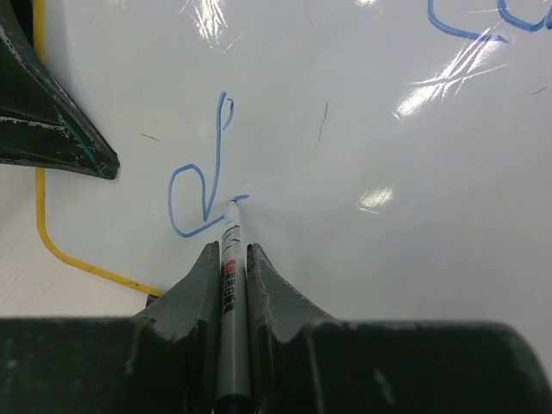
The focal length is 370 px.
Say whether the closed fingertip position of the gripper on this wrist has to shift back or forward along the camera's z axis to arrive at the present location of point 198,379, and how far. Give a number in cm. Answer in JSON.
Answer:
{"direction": "back", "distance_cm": 8.6}

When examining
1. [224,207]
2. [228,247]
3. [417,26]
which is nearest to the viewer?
[228,247]

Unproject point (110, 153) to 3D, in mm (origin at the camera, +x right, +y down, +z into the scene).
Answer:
(-96, -31, 209)

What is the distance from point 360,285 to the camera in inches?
8.82

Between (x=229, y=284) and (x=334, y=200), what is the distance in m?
0.106

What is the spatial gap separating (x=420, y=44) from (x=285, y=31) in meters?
0.060

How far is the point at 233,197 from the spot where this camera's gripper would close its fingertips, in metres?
0.072

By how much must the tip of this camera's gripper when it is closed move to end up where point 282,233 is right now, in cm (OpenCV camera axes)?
(2.0, -0.2, 7.1)

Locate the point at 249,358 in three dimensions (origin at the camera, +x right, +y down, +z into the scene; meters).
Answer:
(-0.006, 0.036, 0.089)

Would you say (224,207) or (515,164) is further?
(224,207)

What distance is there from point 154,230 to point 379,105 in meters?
0.150

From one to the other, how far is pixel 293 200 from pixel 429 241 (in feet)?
0.249

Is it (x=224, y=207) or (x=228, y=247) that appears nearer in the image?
(x=228, y=247)

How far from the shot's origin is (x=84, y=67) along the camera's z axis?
7.75 inches

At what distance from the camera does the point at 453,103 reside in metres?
0.180

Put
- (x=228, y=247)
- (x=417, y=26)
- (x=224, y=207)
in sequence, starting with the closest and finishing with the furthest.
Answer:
(x=228, y=247) < (x=417, y=26) < (x=224, y=207)

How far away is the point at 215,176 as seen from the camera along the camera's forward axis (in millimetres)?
212

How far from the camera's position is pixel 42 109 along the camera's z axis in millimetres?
181

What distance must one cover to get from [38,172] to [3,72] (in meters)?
0.078

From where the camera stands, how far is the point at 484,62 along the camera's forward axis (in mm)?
172

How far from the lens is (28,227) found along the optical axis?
27.7cm

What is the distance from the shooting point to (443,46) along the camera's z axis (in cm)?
17.2

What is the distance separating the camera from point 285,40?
0.586ft

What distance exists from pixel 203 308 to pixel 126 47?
0.539 ft

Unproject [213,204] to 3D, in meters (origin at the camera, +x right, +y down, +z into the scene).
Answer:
(-0.038, -0.001, 0.220)

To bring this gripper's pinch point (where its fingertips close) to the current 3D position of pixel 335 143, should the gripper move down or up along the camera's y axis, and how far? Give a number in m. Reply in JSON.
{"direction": "up", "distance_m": 0.050}

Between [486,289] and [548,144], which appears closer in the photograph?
[548,144]
